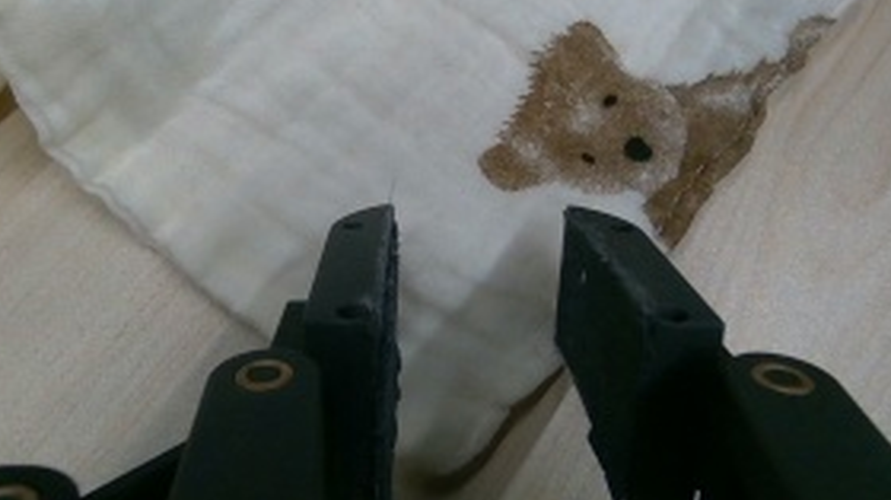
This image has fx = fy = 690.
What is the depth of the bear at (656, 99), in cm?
12.9
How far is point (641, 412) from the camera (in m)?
0.070
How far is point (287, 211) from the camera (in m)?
0.119
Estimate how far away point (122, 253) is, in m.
0.115
